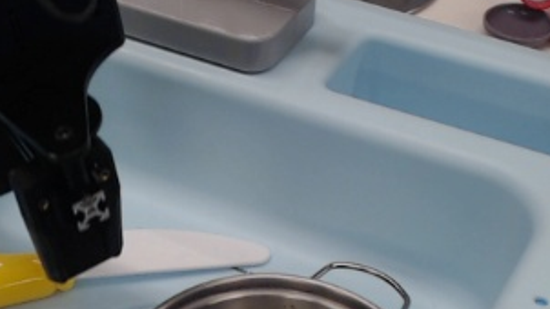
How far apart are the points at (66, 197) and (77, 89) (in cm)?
3.0
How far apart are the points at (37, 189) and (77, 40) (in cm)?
4.6
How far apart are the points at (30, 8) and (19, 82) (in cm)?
2.3
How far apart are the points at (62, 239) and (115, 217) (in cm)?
1.8
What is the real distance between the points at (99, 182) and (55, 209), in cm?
1.7
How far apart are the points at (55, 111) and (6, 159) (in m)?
0.083
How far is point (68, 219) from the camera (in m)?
0.324
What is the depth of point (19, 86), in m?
0.316
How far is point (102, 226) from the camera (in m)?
0.345
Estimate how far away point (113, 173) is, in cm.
32.1
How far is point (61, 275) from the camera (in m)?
0.345
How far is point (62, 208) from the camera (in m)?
0.320
